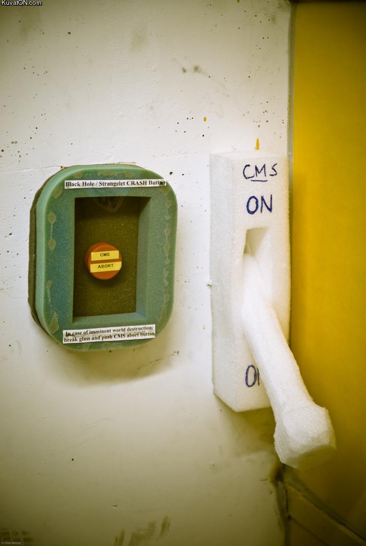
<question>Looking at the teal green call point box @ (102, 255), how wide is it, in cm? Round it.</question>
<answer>approximately 20 centimetres</answer>
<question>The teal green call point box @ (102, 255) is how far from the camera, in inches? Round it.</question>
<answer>approximately 47 inches</answer>
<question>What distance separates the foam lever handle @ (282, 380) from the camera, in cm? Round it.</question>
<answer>approximately 122 centimetres</answer>
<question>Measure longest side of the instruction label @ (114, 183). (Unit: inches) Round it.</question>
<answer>approximately 5 inches</answer>
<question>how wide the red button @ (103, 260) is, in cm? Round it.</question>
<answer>approximately 5 centimetres</answer>
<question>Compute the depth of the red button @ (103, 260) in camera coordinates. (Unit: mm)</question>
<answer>approximately 1207 millimetres</answer>
